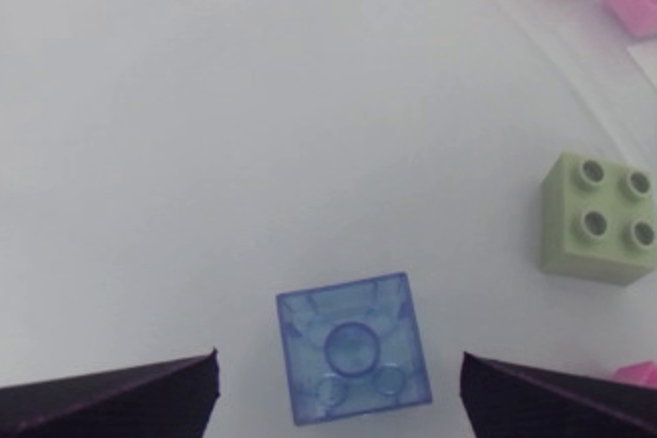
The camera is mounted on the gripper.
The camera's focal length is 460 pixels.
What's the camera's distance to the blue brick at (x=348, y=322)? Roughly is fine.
11 cm.
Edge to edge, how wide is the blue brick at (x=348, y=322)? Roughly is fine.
3 cm.
